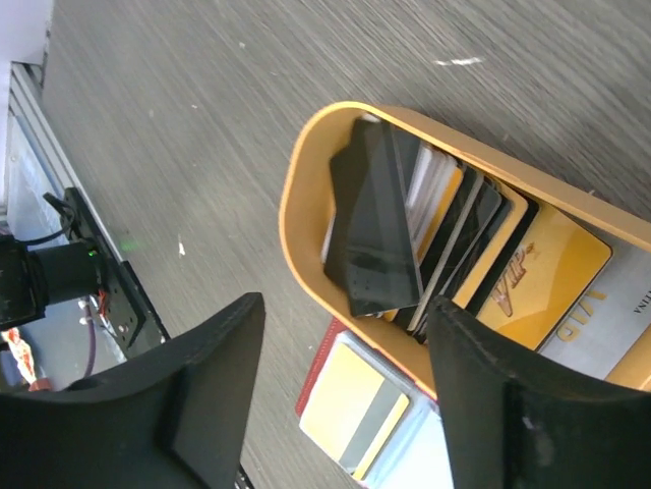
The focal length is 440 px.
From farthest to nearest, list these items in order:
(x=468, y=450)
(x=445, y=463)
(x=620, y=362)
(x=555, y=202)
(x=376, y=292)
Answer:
(x=445, y=463) > (x=376, y=292) > (x=620, y=362) > (x=555, y=202) > (x=468, y=450)

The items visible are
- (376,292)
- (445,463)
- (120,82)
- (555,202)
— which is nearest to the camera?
(555,202)

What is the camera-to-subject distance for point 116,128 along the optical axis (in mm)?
446

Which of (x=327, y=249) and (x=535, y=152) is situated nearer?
(x=535, y=152)

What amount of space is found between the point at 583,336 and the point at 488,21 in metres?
0.139

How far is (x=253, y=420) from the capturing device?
377 mm

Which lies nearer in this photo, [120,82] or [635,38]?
[635,38]

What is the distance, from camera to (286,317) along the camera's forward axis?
1.050ft

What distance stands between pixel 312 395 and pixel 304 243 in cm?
11.5

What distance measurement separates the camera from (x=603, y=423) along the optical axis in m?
0.045

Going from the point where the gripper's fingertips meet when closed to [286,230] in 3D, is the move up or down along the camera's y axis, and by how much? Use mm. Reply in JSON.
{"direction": "up", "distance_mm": 27}

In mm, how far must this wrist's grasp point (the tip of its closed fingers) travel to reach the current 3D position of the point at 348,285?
76

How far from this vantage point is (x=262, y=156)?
0.304 metres

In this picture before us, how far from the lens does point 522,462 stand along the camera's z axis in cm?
6.4

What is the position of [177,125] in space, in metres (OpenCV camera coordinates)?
(-0.121, -0.098, 0.370)

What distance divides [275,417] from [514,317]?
0.235 meters

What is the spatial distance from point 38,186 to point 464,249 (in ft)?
2.106

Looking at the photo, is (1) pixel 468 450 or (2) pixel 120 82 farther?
(2) pixel 120 82

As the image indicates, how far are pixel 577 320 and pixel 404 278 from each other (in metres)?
0.071

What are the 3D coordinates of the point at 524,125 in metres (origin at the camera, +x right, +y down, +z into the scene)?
(0.086, -0.051, 0.184)

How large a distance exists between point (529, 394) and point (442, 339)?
0.057 meters

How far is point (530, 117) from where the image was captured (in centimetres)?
18.2

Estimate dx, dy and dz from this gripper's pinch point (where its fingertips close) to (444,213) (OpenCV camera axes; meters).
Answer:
(0.045, -0.033, 0.038)

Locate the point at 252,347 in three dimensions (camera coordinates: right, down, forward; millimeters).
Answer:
(-21, 31, 131)

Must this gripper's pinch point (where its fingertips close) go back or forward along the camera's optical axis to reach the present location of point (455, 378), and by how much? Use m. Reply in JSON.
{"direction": "back", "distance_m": 0.044}

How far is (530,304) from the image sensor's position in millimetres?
178

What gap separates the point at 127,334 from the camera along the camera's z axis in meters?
0.504
